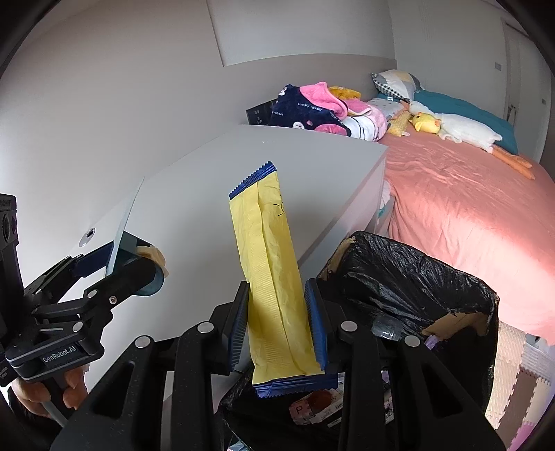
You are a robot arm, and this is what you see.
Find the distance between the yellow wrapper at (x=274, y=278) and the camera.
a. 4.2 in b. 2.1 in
a. 4.2 in

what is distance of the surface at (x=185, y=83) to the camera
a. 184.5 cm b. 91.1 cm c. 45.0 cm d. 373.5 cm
c. 45.0 cm

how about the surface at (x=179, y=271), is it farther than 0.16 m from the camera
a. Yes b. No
a. Yes

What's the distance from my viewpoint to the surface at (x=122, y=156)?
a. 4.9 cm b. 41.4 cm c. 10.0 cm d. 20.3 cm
b. 41.4 cm

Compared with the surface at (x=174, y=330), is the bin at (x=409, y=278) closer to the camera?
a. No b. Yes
a. No

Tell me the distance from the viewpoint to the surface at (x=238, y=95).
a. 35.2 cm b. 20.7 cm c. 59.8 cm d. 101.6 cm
c. 59.8 cm

